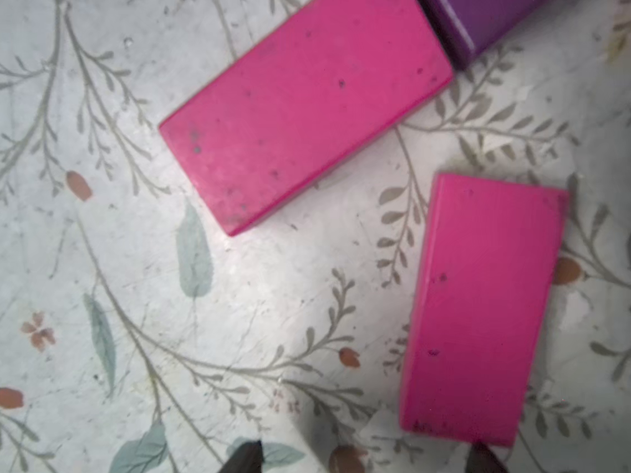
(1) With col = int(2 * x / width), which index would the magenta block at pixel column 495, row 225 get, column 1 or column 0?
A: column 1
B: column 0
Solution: A
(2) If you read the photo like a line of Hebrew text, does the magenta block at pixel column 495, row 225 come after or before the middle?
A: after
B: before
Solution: B
